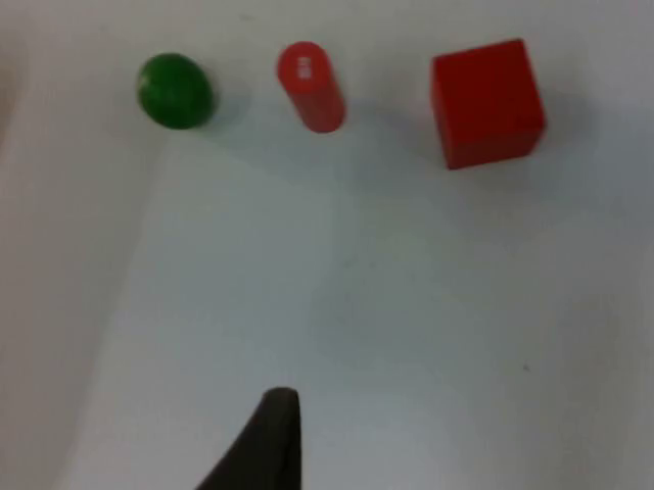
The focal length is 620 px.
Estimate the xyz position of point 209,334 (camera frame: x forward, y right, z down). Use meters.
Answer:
(0.372, -0.069, 0.043)

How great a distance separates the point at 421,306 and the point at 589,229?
0.339ft

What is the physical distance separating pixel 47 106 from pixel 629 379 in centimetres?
39.0

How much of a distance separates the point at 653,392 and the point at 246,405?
0.223 meters

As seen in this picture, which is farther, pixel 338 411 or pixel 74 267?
pixel 74 267

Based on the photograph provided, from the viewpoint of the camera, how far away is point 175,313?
0.377 metres

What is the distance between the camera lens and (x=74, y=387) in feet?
1.240

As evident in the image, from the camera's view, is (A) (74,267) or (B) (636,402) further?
(A) (74,267)

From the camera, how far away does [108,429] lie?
14.60 inches

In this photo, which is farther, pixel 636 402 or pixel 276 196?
pixel 276 196

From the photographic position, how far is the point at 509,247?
0.358m

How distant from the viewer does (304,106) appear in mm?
337

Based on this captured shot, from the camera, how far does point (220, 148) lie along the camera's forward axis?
1.284 ft

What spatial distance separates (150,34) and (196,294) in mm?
176

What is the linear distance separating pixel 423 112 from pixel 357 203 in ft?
0.225

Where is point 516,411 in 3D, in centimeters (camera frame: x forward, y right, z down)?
(34.3, 10.4, 8.2)

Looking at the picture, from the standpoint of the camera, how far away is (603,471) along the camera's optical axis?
0.332m

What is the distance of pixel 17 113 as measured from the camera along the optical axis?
414 millimetres

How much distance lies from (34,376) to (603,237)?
34.4 cm

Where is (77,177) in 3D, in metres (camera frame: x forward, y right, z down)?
(0.401, -0.159, -0.055)

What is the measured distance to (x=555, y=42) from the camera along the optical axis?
375 millimetres
